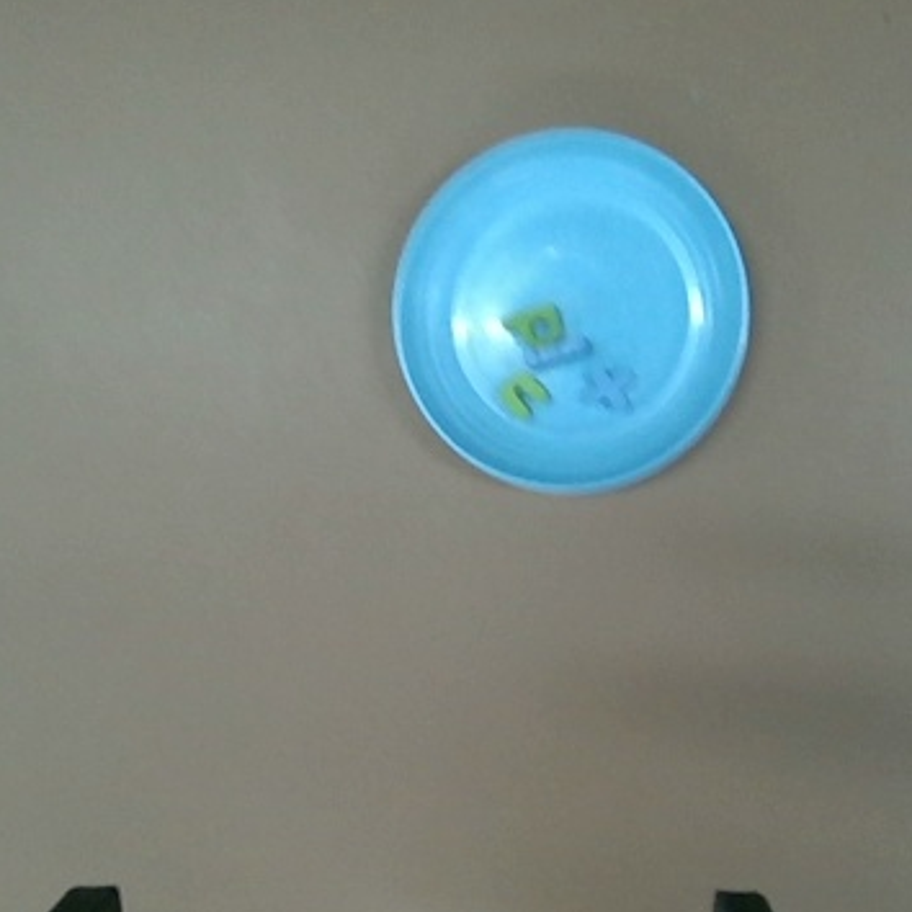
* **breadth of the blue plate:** 7.8 inches.
